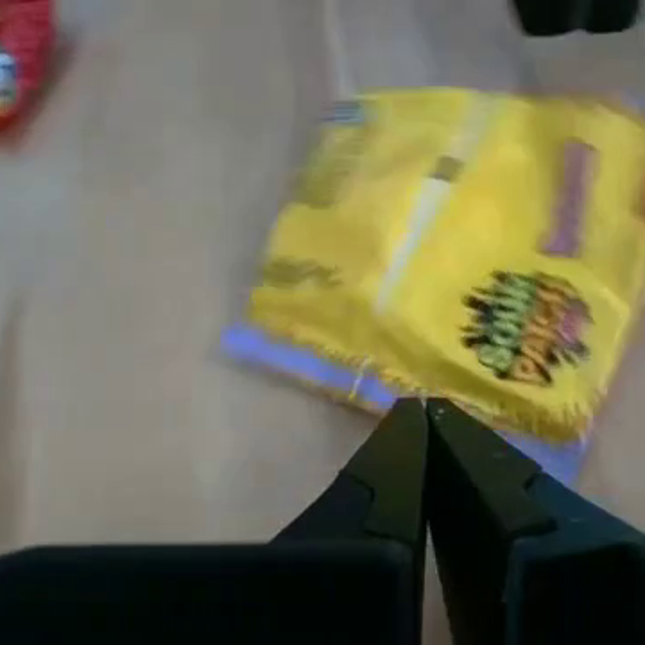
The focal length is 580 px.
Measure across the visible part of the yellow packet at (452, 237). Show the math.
True span ~ 8.3 cm
Endpoints: (301, 176), (638, 313)
Span in pixels = sqrt((638 - 301)**2 + (313 - 176)**2) = 364 px
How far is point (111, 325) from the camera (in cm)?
15.5
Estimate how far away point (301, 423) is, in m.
0.126
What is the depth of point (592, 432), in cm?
10.7
